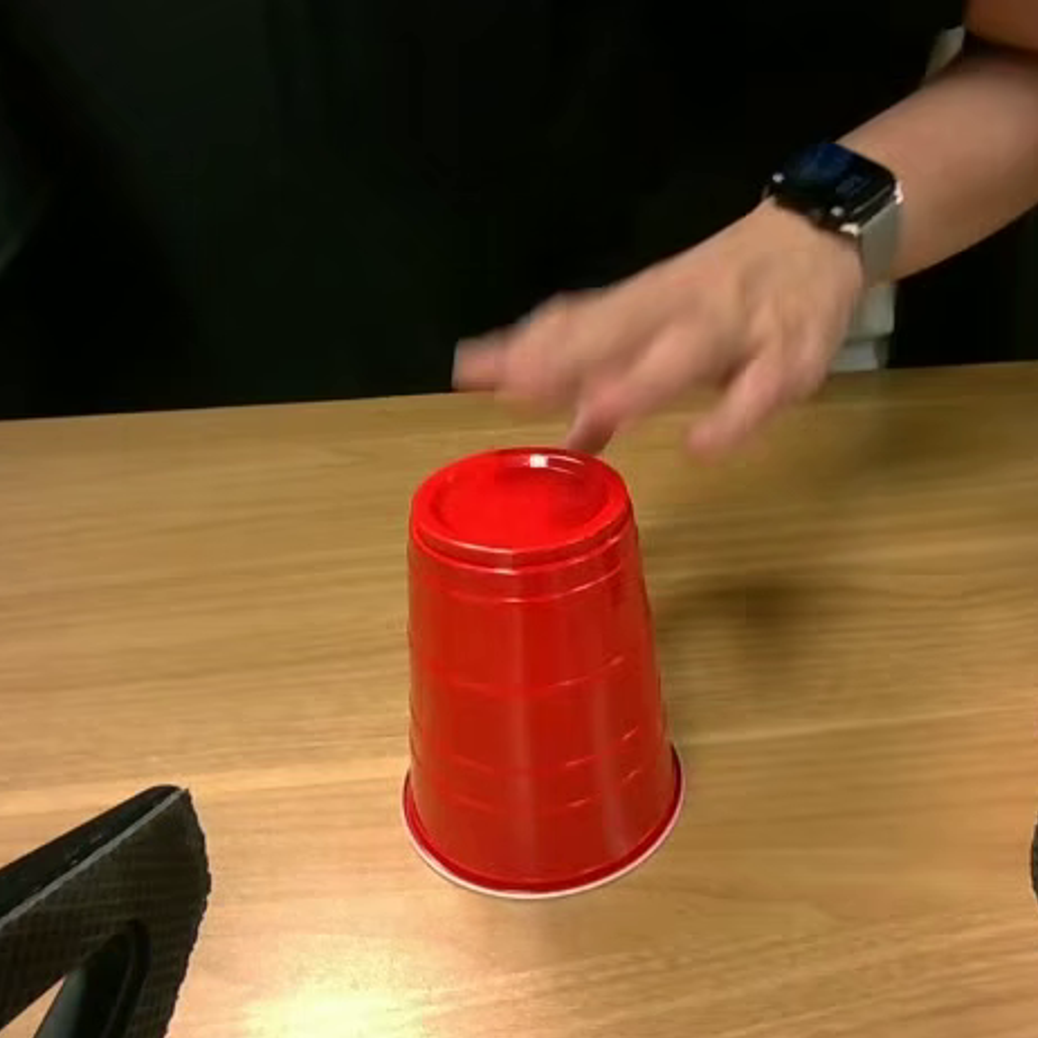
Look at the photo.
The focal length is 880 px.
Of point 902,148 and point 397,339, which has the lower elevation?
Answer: Point 397,339.
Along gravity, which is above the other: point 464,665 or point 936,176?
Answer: Point 936,176.
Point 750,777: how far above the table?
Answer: About 0 millimeters.
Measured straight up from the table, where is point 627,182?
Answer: About 130 millimeters.
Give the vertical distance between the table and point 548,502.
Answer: About 108 millimeters.
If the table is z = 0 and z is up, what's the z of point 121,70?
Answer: About 203 millimeters.
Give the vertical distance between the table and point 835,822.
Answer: About 0 millimeters.
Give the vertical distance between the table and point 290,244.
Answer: About 95 millimeters.
